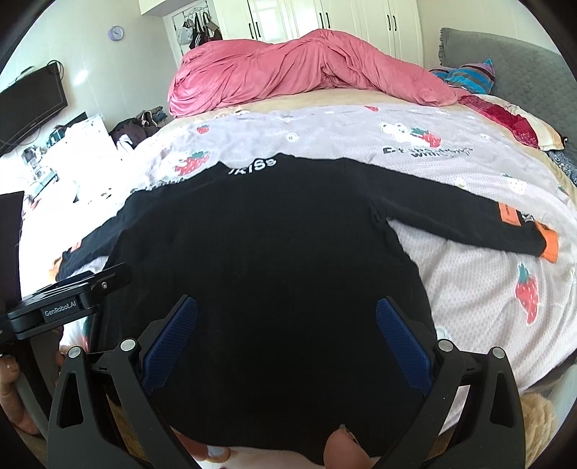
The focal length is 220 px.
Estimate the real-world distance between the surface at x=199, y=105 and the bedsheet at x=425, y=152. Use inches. 48.6 in
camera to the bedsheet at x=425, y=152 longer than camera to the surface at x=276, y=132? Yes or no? no
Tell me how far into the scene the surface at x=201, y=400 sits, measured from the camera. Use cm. 13.9 cm
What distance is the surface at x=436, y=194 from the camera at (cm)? 27.1 cm
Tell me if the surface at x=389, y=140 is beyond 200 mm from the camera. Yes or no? yes
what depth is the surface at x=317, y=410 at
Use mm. 126 mm
